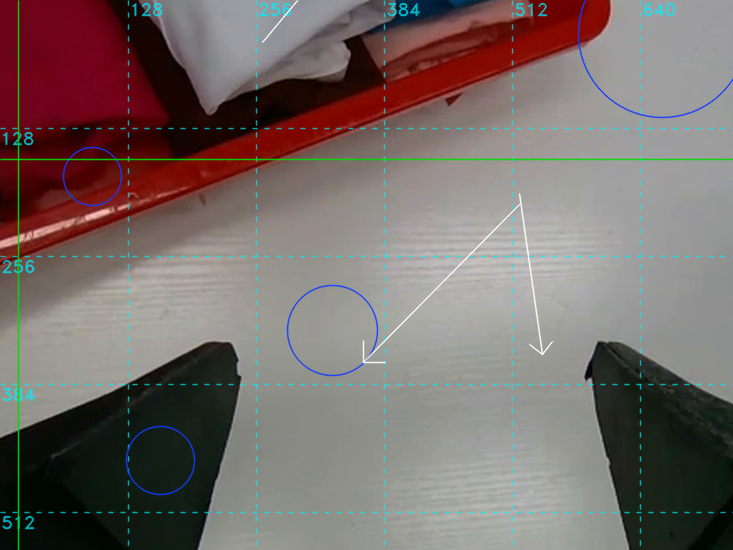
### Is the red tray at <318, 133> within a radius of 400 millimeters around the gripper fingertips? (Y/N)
Y

